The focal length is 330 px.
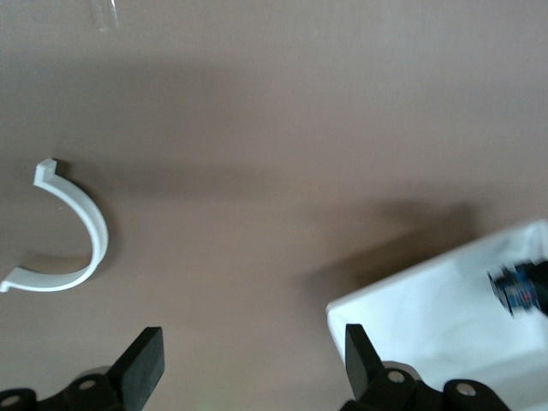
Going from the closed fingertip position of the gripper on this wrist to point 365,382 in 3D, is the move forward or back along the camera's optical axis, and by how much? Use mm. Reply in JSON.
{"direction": "back", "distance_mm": 48}

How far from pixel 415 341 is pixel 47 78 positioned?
0.55 meters

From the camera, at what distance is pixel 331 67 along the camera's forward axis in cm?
34.1

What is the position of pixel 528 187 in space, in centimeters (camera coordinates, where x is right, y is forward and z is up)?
(31.8, 41.4, 2.7)

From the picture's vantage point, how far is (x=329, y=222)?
1.387ft

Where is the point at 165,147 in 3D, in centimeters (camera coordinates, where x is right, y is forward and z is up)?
(-12.4, 37.0, 6.9)

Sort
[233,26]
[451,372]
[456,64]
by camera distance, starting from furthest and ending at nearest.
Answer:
[451,372] > [456,64] > [233,26]

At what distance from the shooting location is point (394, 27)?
327 millimetres

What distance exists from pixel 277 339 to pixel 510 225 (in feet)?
1.20

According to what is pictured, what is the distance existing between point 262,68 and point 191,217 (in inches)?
7.59

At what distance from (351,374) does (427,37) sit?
334 millimetres

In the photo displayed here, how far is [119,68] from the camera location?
13.04 inches

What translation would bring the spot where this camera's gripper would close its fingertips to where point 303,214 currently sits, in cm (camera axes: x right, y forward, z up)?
(4.4, 25.1, 5.6)

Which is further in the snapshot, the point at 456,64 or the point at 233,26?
the point at 456,64

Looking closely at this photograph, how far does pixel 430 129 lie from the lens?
1.230 ft

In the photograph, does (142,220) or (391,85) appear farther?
(142,220)

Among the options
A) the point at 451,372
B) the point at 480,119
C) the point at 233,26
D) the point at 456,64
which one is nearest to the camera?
the point at 233,26

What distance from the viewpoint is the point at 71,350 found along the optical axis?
50.2 centimetres

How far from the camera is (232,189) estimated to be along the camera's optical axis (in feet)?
1.30

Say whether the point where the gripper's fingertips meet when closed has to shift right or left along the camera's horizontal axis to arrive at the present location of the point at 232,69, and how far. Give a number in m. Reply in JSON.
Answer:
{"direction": "left", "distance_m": 0.035}

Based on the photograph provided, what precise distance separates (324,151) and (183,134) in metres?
0.16

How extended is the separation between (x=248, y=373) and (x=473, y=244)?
397 millimetres

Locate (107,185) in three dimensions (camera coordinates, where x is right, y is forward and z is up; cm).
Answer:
(-19.8, 38.6, 2.8)

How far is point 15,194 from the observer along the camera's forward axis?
386mm

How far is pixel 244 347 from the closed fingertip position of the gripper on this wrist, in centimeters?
38.5

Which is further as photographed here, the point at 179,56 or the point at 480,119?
the point at 480,119

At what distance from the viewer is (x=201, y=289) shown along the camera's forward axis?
18.16 inches
